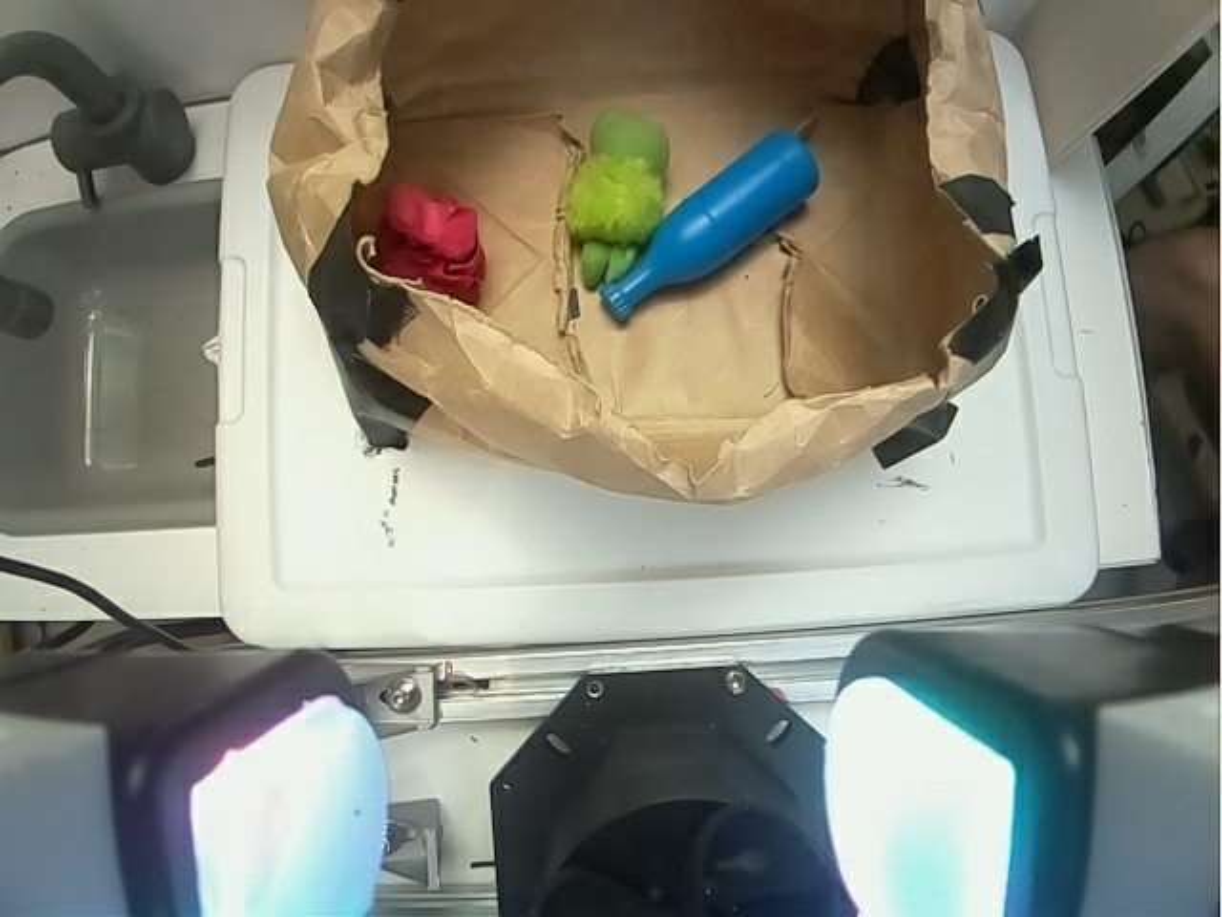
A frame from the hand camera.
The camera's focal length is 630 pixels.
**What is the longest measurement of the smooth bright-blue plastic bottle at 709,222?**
~4.4 in.

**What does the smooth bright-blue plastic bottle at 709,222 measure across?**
~1.3 in.

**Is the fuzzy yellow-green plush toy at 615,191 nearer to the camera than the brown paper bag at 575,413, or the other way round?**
The brown paper bag.

